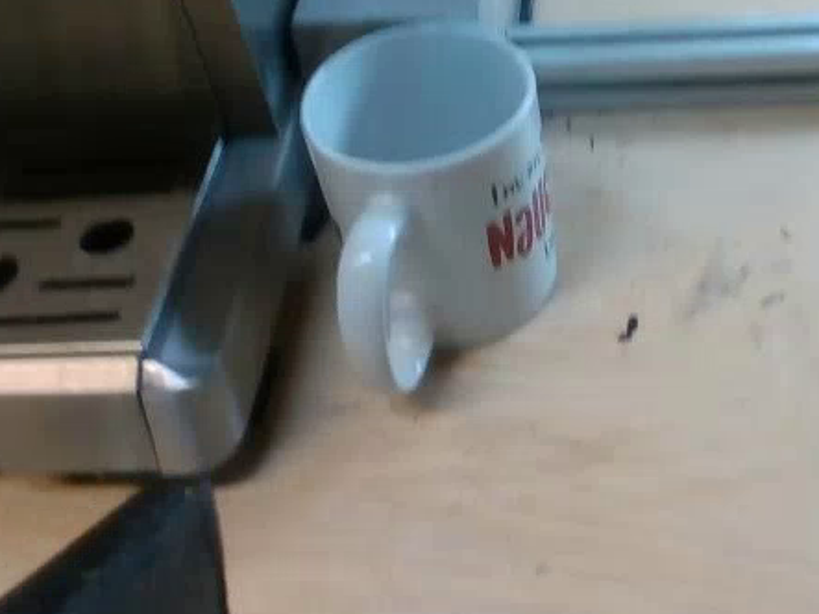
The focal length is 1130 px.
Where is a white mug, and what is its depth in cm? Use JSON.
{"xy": [422, 128], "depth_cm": 43.5}
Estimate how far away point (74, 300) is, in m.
0.385
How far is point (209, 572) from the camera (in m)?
0.104
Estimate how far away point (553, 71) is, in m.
0.502
